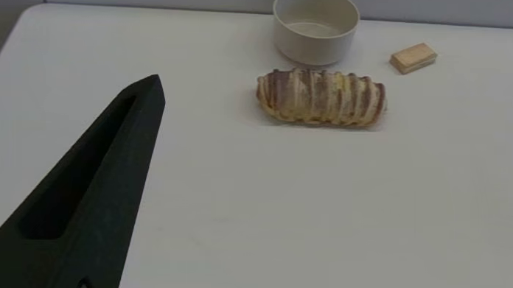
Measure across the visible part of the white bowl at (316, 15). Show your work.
Physical size: about 11.1 cm
Opposite edges: (274, 26), (357, 26)
Size in the image = 357 - 274 = 83 px
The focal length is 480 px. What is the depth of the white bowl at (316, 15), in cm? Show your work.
Distance from the camera = focal length * physical size / size in the image = 480 * 11.1 / 83 = 64.2 cm
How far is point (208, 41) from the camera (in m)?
0.637
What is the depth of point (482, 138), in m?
0.577
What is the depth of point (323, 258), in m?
0.441
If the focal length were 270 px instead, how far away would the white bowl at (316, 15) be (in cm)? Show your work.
Distance from the camera = focal length * physical size / size in the image = 270 * 11.1 / 83 = 36.1 cm
